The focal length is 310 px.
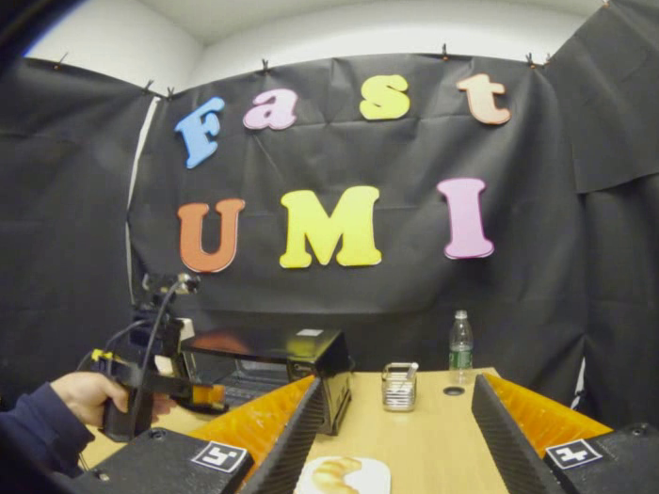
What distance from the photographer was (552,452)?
4.9 cm

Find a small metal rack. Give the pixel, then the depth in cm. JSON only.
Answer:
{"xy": [399, 387], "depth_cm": 59.1}

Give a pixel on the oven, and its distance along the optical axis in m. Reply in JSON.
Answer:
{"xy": [279, 360], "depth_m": 0.485}

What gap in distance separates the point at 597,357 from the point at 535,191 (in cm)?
70.0

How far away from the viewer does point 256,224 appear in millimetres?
1149

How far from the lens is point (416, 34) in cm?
126.3

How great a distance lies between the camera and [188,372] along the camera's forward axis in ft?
1.836

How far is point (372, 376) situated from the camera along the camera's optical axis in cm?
78.3

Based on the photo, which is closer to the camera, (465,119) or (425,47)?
(465,119)

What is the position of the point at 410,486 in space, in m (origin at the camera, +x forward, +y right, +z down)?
(0.298, 0.093, 0.396)

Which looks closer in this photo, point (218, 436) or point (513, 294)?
point (218, 436)

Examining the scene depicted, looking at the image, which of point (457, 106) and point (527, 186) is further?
point (457, 106)

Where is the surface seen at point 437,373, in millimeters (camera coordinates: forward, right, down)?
(740, 288, 402)

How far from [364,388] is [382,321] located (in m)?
0.308

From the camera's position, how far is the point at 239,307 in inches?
43.23

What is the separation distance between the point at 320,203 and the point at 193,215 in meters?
0.580

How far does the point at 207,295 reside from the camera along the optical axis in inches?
44.83

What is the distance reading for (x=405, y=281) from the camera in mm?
966

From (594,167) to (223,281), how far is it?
1439mm

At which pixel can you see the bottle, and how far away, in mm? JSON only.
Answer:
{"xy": [459, 346], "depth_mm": 668}
